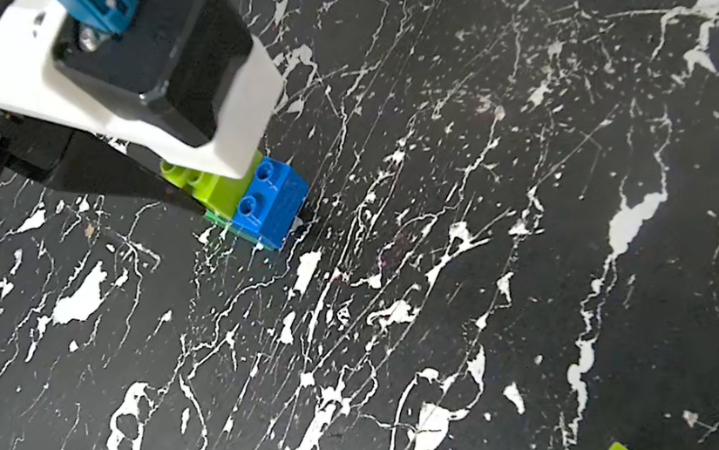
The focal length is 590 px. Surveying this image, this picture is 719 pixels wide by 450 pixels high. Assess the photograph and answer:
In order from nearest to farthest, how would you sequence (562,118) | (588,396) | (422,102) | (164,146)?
1. (164,146)
2. (588,396)
3. (562,118)
4. (422,102)

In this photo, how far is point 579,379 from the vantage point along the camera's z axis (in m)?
0.221

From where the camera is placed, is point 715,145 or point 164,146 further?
point 715,145

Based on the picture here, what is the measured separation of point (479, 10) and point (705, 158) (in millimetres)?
125

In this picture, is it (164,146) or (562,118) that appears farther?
(562,118)

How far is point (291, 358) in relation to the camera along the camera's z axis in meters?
0.271

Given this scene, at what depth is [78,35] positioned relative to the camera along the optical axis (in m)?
0.130

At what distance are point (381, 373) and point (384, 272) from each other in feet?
0.142

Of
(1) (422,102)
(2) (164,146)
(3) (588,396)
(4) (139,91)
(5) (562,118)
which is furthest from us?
(1) (422,102)

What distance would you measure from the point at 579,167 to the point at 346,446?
149mm

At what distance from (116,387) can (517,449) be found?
20.8cm

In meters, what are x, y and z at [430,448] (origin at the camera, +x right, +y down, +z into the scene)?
(0.029, 0.086, 0.233)

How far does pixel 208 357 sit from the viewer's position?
28.9 centimetres

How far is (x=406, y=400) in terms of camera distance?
0.798 feet

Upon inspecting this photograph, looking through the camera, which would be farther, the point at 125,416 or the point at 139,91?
the point at 125,416

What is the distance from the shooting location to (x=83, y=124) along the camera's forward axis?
0.485 feet

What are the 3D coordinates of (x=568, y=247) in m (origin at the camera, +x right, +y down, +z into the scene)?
(0.085, 0.009, 0.241)

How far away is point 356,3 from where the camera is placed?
0.333 m

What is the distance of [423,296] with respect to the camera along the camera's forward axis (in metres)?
0.257

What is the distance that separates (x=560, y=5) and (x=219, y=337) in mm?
220

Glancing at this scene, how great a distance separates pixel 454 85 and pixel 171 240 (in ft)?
0.556

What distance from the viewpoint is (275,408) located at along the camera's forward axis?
0.265 metres

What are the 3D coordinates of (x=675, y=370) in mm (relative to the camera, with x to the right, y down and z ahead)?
(114, 50, 210)
